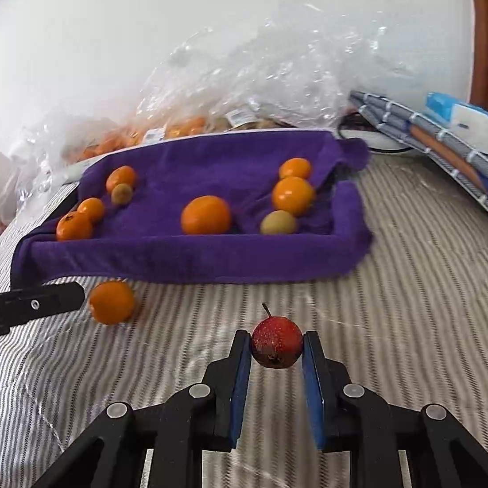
Operator: For an observer way out past the small orange fruit at pixel (208, 214) and the red fruit at pixel (276, 338), facing the camera, which would be the background object, the red fruit at pixel (276, 338) or the small orange fruit at pixel (208, 214)? Return JSON.
Robot: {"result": "the red fruit"}
Operator: Were the big orange at pixel (292, 195) swapped with the small orange fruit at pixel (208, 214), would the big orange at pixel (292, 195) move toward the right side of the frame? Return JSON.
Robot: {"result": "no"}
Operator: Ranking the objects by how close they appear to the image's bottom edge, closest first, does the big orange at pixel (292, 195) rank above the red fruit at pixel (276, 338)? Return JSON.
Robot: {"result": "no"}
Operator: A curtain is raised over the photo from its bottom edge. Which of the red fruit at pixel (276, 338) or the small orange fruit at pixel (208, 214) gets covered first? Return JSON.
Robot: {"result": "the red fruit"}
Operator: To touch the small orange fruit at pixel (208, 214) and then the big orange at pixel (292, 195), should the gripper travel to the right or left? Return JSON.
Robot: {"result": "right"}
Operator: If depth keying removed only the more distant of the small orange fruit at pixel (208, 214) and the red fruit at pixel (276, 338), would the red fruit at pixel (276, 338) stay in the picture? Return JSON.
Robot: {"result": "yes"}
